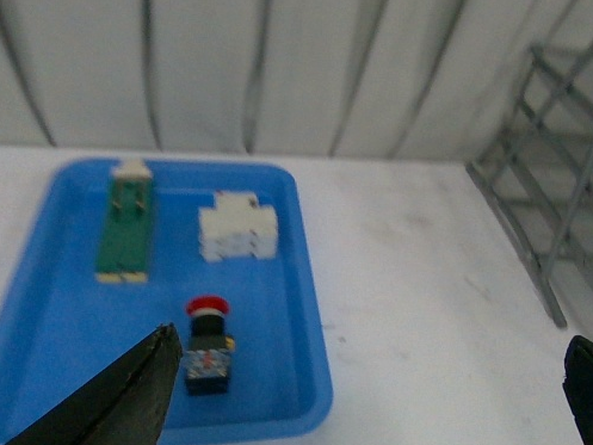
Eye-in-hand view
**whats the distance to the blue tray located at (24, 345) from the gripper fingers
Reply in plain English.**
I'd put it at 38.7 centimeters.

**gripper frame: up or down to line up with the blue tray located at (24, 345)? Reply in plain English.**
Move down.

